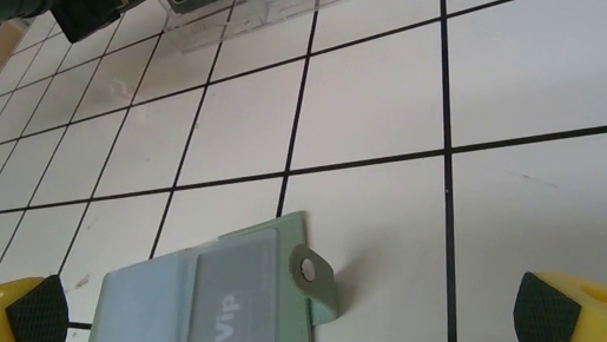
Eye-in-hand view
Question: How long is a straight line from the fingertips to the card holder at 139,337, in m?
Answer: 0.223

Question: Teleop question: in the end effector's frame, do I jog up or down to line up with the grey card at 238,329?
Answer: down

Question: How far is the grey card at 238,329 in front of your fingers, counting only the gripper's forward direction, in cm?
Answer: 10.3

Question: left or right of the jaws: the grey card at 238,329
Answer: left

